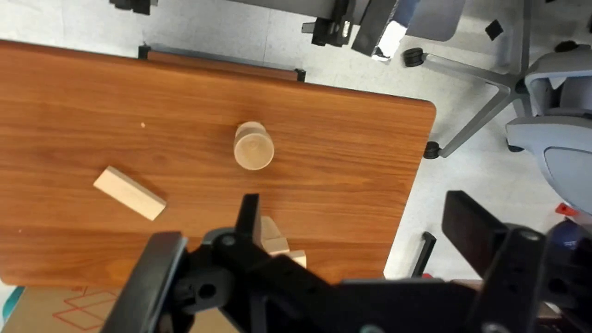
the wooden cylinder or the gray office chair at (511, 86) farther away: the gray office chair
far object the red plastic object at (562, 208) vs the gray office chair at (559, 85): the red plastic object
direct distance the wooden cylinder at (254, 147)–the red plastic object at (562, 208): 1.958 metres
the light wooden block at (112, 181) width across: 0.034 metres
